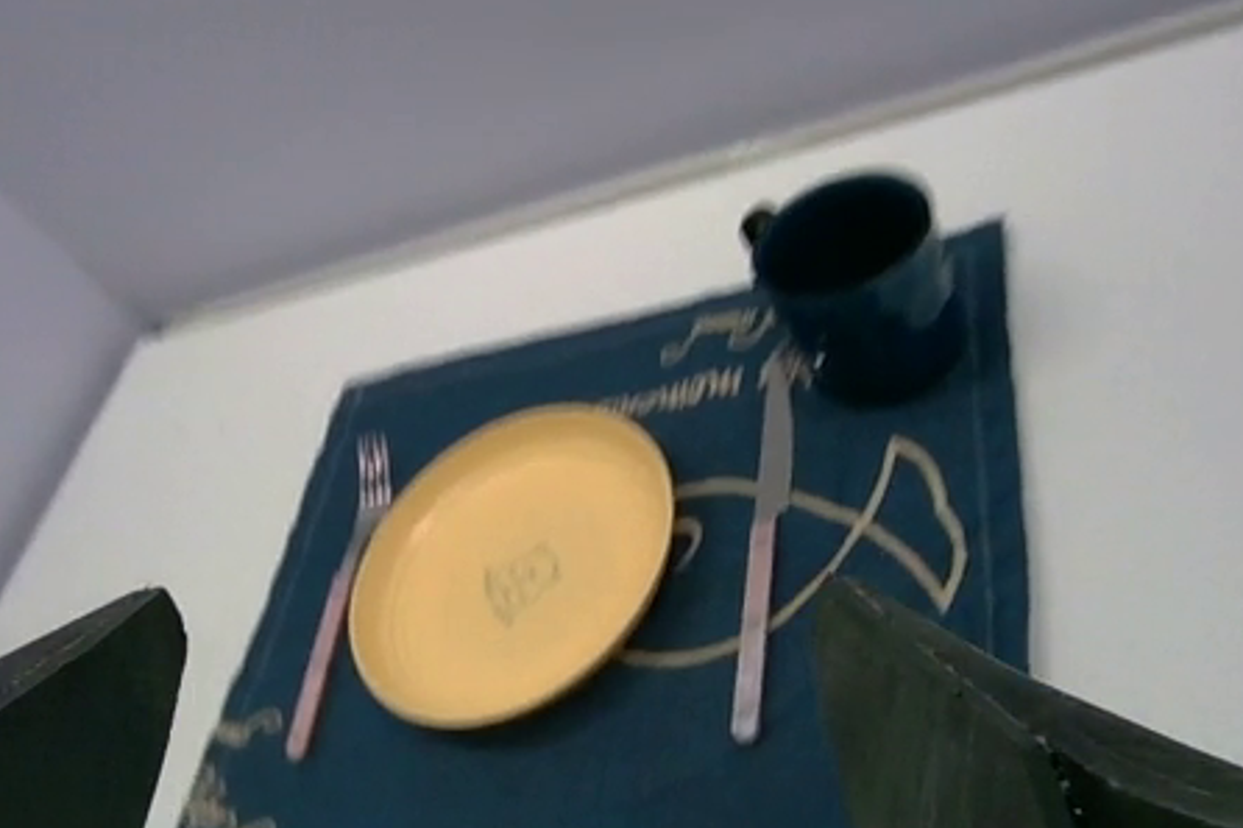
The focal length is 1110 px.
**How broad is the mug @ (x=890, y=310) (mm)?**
About 81mm.

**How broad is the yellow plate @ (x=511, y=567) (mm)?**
About 199mm.

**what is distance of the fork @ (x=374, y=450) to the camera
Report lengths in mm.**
Roughly 747mm from the viewpoint.

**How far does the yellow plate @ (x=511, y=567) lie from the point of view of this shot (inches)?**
Somewhere near 24.1in.

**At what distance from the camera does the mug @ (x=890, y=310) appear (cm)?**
Estimated at 51.1cm.

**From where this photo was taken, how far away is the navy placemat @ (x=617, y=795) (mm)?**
I'd say 497mm.

